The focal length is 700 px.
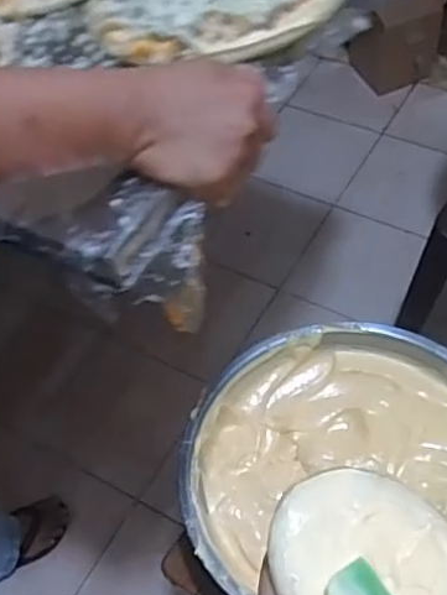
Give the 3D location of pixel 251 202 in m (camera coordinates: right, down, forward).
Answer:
(0.071, -0.233, 1.756)

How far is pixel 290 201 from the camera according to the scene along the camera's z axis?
1.75 meters

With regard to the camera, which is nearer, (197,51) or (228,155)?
(228,155)

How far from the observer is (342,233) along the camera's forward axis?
1.69m

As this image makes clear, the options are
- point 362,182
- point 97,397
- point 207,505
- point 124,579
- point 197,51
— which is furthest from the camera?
point 362,182

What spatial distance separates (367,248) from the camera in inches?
63.35

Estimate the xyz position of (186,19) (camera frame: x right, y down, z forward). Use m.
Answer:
(-0.027, -0.201, 0.529)

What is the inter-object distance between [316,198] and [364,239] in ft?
0.70

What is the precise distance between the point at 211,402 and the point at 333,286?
77.1 cm

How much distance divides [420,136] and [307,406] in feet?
4.02

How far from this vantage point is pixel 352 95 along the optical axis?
2090 millimetres

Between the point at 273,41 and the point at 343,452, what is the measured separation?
51.6 centimetres

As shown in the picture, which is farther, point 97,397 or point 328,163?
point 328,163

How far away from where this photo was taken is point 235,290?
1777mm

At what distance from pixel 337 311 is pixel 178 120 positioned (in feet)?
3.53

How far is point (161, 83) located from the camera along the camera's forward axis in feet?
1.49

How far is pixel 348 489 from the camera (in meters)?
0.45

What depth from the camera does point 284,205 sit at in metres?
1.75

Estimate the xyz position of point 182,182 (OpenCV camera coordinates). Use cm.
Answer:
(-2.6, -7.3, 45.7)

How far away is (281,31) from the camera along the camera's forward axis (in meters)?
0.52

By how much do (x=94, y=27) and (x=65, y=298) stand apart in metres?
1.11

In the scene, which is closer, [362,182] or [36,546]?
[36,546]

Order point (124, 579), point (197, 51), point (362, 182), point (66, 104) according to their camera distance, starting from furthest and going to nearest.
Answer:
point (362, 182) > point (124, 579) > point (197, 51) > point (66, 104)
